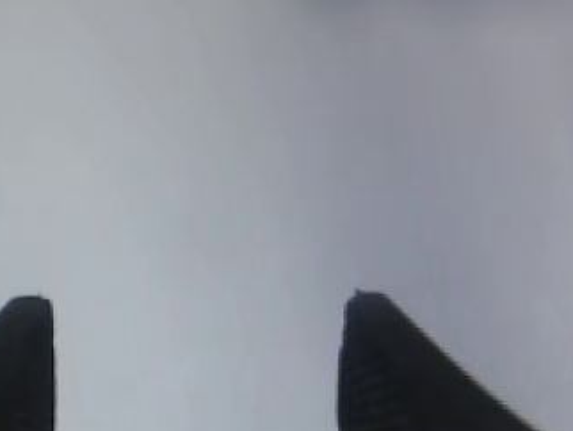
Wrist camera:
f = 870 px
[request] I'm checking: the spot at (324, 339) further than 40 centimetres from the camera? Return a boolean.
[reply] False
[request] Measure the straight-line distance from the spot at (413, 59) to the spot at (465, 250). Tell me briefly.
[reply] Around 6.9 centimetres.
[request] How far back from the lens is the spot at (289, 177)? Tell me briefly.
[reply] Somewhere near 31.5 centimetres.
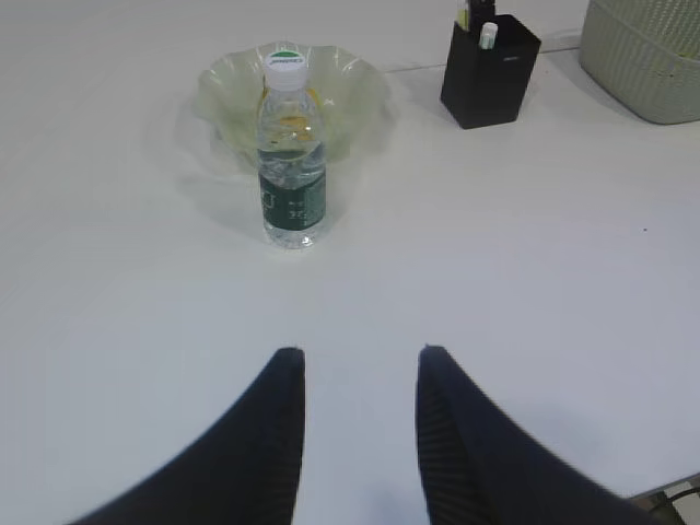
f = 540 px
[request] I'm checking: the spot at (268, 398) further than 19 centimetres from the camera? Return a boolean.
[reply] False
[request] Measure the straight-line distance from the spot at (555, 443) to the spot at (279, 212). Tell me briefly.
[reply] Around 28.1 centimetres.
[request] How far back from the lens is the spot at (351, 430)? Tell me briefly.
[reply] Somewhere near 38.9 centimetres.
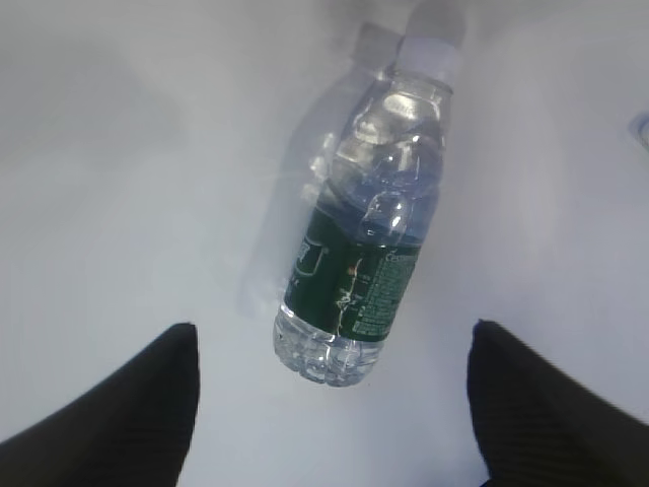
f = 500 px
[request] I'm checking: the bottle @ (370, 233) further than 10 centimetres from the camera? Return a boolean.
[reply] True
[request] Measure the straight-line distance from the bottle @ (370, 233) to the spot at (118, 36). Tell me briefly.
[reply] Around 16.8 centimetres.
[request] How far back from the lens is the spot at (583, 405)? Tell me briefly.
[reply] Somewhere near 8.3 centimetres.
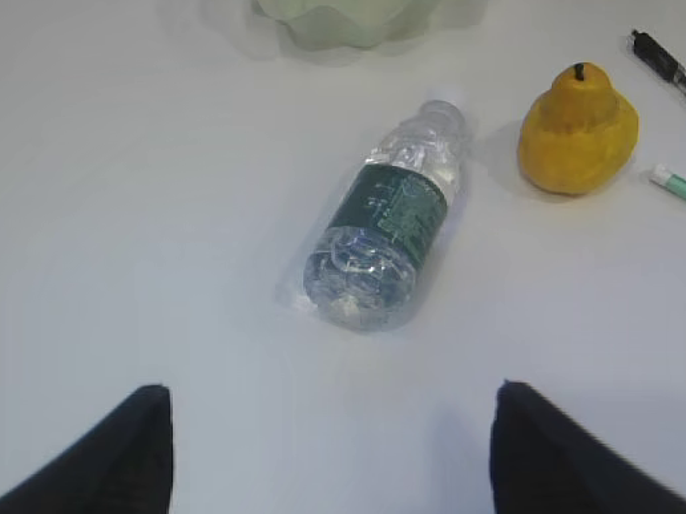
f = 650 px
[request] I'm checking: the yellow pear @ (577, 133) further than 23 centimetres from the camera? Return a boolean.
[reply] True
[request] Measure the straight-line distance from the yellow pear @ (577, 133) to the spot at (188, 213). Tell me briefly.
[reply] Around 25.2 centimetres.
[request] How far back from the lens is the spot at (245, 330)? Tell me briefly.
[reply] Somewhere near 38.5 centimetres.
